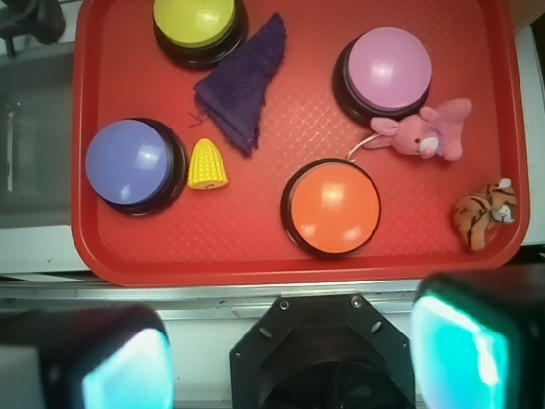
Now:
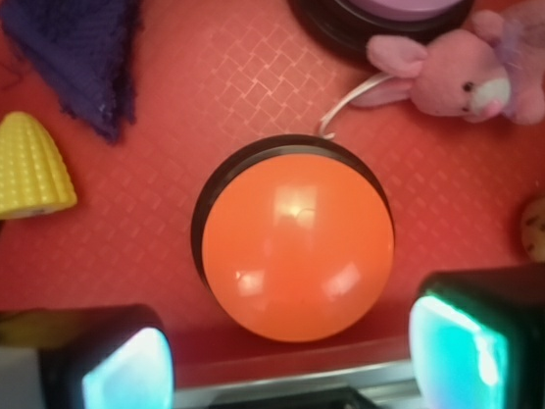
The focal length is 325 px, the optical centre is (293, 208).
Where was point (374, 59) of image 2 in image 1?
[373, 127]
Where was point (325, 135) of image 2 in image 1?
[350, 160]
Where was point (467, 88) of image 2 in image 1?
[416, 141]
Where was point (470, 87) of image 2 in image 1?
[417, 141]
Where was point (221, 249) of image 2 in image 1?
[300, 205]
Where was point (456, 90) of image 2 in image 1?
[411, 142]
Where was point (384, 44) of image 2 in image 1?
[378, 121]
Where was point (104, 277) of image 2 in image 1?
[232, 224]
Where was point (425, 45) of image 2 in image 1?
[398, 121]
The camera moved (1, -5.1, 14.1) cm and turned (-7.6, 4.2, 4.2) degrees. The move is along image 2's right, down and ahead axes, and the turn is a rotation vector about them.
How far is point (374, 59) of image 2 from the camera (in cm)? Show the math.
Match in image 1: (373, 127)
Lens distortion: small
With the camera's turn undone = (373, 127) rotated by (7.6, -4.2, -4.2) degrees = (343, 76)
Shift in x = 343 - 374 = -31 px
Pixels from centre = 343 - 293 = 50 px
Depth = (focal length * move right - pixels from centre * move ahead) / shift = (325 * 1 - 50 * 14.1) / (-31) = (325 - 705) / (-31) = -380 / (-31) = 12.3 cm
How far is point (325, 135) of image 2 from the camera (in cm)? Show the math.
Match in image 1: (350, 160)
Lens distortion: small
With the camera's turn undone = (350, 160) rotated by (7.6, -4.2, -4.2) degrees = (322, 112)
Shift in y = 112 - 135 = -23 px
Pixels from centre = 112 - 208 = -96 px
Depth = (focal length * move down - pixels from centre * move ahead) / shift = (325 * (-5.1) - (-96) * 14.1) / (-23) = (-1657.5 - (-1353.6)) / (-23) = -303.9 / (-23) = 13.2 cm
